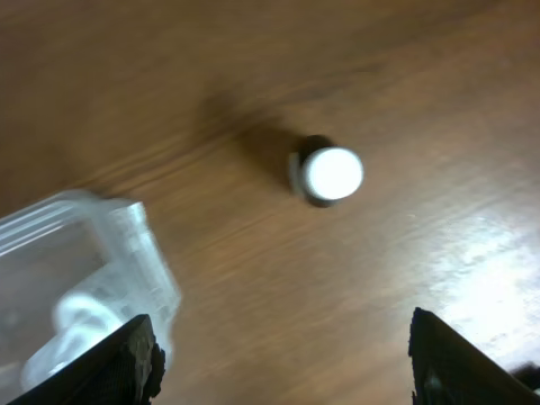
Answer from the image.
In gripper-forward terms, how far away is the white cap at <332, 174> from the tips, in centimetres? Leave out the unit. 12.7
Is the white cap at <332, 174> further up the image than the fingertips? yes
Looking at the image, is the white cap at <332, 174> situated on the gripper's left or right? right
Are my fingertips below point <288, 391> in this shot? no
